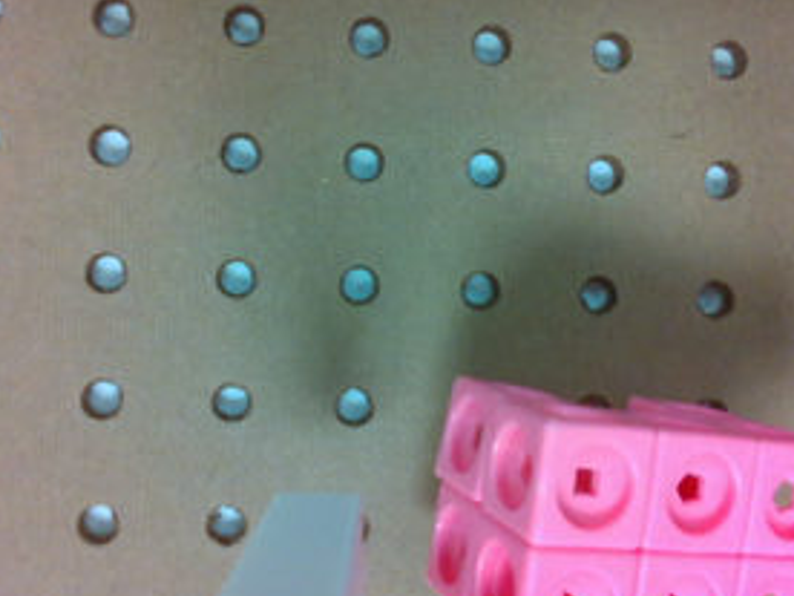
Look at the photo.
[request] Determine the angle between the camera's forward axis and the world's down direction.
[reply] 6 degrees
